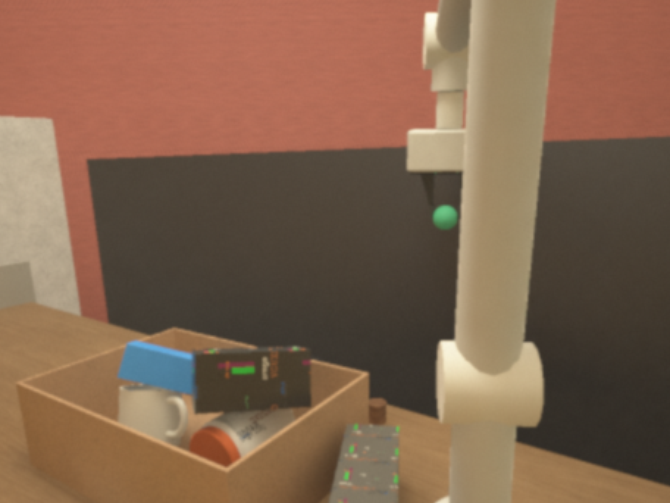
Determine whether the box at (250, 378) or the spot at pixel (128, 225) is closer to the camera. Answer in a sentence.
Of the box at (250, 378) and the spot at pixel (128, 225), the one in front from the camera's view is the box at (250, 378).
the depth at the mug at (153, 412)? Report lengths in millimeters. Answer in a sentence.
Looking through the camera, the mug at (153, 412) is about 668 mm away.
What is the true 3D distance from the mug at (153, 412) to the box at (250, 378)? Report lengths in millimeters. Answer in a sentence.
The distance of the mug at (153, 412) from the box at (250, 378) is about 164 mm.
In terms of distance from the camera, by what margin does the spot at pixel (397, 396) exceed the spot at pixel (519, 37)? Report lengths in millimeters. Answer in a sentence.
Subtracting the depth of the spot at pixel (519, 37) from that of the spot at pixel (397, 396) gives 735 mm.
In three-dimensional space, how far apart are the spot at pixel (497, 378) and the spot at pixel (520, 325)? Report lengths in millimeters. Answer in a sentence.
The spot at pixel (520, 325) lies at a distance from the spot at pixel (497, 378) of about 50 mm.
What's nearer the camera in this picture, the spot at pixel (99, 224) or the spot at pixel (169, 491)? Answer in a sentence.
Weighing the spot at pixel (99, 224) against the spot at pixel (169, 491) for camera distance, the nearer is the spot at pixel (169, 491).
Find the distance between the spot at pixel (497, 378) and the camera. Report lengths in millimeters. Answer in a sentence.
The camera is separated from the spot at pixel (497, 378) by 444 mm.
